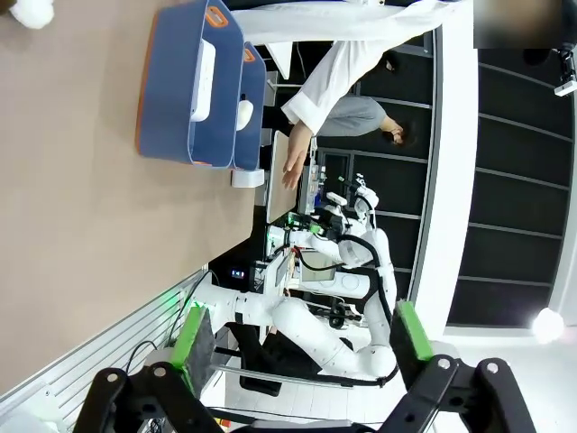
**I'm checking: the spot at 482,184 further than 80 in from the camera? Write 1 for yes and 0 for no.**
1

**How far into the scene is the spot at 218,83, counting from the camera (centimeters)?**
~59.6 cm

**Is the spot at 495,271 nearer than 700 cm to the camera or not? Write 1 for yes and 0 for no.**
1

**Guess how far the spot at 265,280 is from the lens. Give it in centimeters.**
~221.0 cm

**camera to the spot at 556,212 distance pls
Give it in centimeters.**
~369.5 cm

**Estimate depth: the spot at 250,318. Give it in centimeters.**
~103.7 cm

